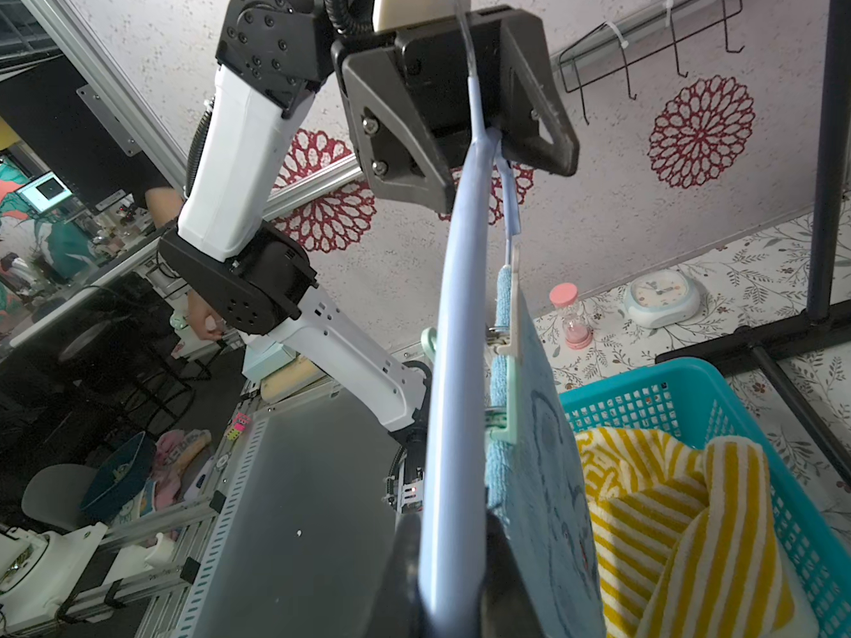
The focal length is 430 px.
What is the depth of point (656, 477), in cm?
47.1
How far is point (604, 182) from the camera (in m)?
0.75
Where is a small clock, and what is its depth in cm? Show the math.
Pixel: (662, 295)
Edge pixels: (653, 272), (668, 324)
Span in pixels = sqrt((668 - 653)**2 + (324 - 272)**2) = 54 px
Physical span ~ 9.0 cm
Depth = focal length * physical span / span in pixels = 430 * 9.0 / 54 = 71.7 cm
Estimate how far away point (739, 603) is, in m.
0.33
